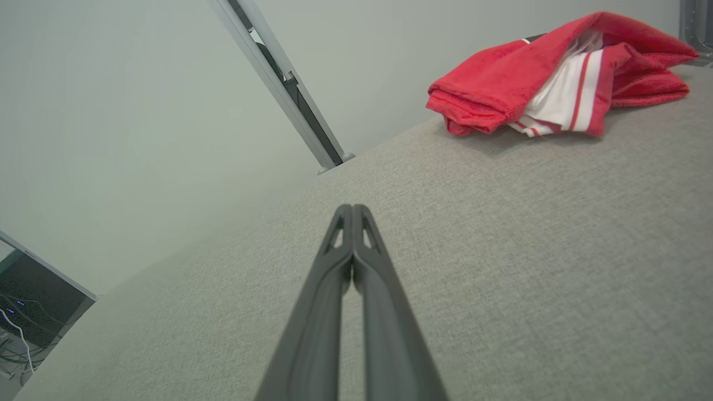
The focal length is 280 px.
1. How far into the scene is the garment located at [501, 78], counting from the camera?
264 millimeters
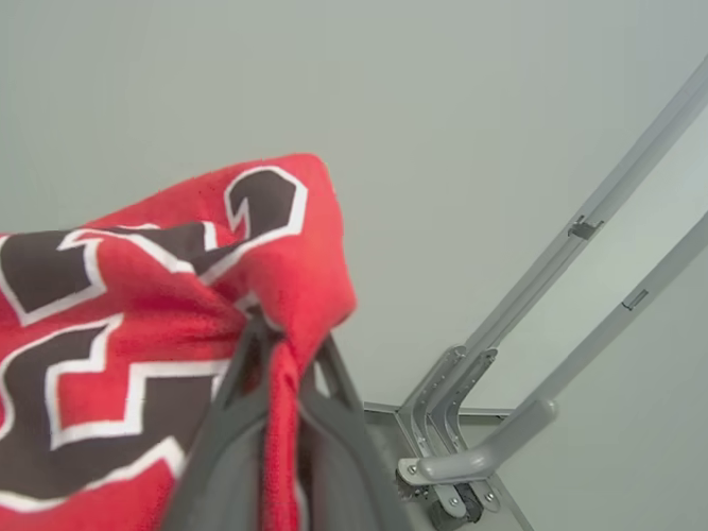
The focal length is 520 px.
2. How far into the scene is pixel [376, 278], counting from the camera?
713 millimeters
